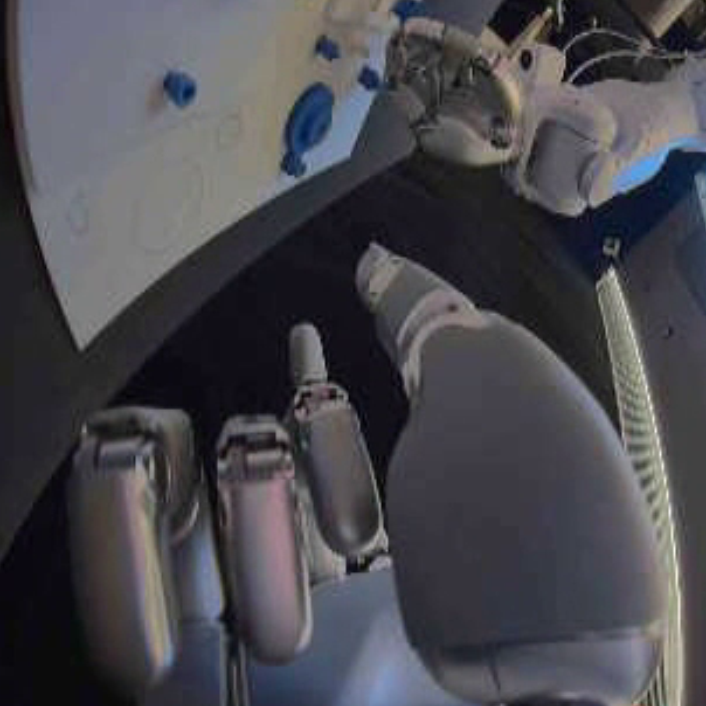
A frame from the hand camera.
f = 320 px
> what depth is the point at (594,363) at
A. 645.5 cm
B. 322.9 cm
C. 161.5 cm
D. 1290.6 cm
C
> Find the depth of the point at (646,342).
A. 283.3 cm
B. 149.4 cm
B
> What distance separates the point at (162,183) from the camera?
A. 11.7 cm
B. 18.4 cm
B
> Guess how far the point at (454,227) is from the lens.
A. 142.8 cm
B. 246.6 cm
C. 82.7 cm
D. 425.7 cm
A
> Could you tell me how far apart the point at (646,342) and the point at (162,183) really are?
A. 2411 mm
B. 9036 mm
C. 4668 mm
A
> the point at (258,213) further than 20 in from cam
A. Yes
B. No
B
